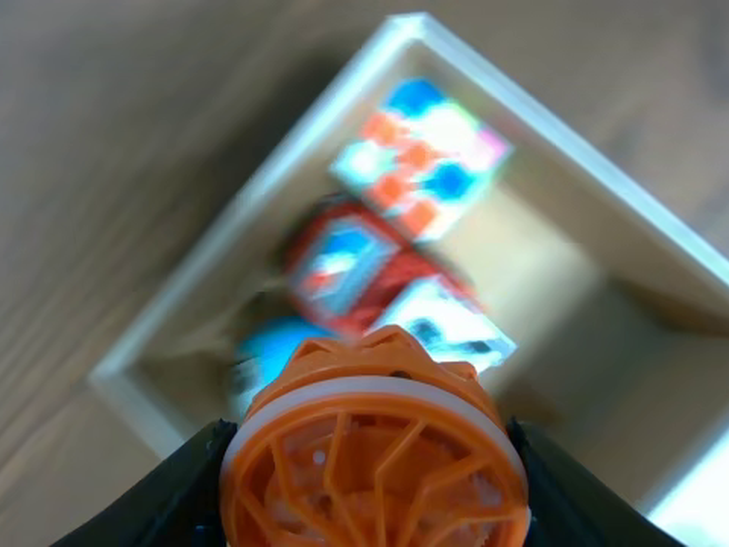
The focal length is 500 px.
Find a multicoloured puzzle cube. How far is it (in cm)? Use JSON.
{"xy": [419, 164], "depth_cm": 22.2}
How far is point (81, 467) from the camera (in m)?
0.302
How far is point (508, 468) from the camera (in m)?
0.073
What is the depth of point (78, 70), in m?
0.314
